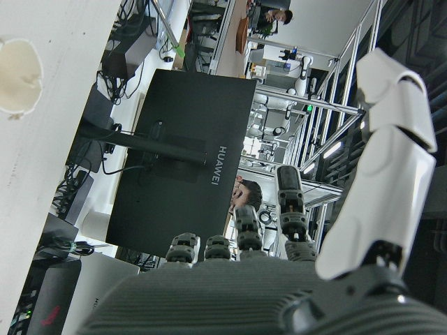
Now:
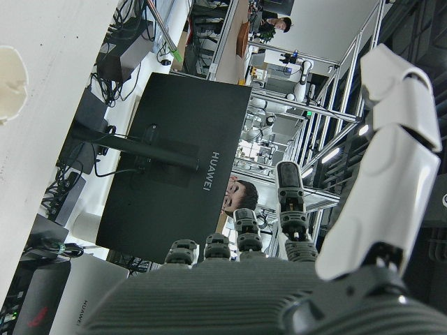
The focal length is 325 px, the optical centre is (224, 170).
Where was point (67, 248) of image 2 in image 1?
[78, 246]
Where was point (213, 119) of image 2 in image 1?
[219, 114]
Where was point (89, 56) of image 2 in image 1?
[95, 52]
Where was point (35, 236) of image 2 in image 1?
[47, 235]
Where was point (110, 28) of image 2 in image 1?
[114, 25]
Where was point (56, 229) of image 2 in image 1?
[67, 228]
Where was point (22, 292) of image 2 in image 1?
[35, 290]
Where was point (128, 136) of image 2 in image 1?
[134, 133]
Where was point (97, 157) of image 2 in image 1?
[104, 155]
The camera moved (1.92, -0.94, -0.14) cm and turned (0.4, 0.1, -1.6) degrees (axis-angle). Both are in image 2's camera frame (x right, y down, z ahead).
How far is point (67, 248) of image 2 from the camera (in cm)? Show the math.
Same point in image 1: (78, 246)
Lens distortion: small
With the camera's turn undone = (78, 246) rotated by (-0.4, -0.1, 1.6) degrees = (75, 244)
Parallax in x = 75 - 67 = 8 px, too small to triangulate
Depth ≈ 77.3 cm
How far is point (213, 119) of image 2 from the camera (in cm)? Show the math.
Same point in image 1: (219, 114)
Lens distortion: small
With the camera's turn undone = (219, 114) rotated by (-0.4, -0.1, 1.6) degrees = (220, 116)
Parallax in x = 220 - 213 = 7 px, too small to triangulate
Depth ≈ 87.0 cm
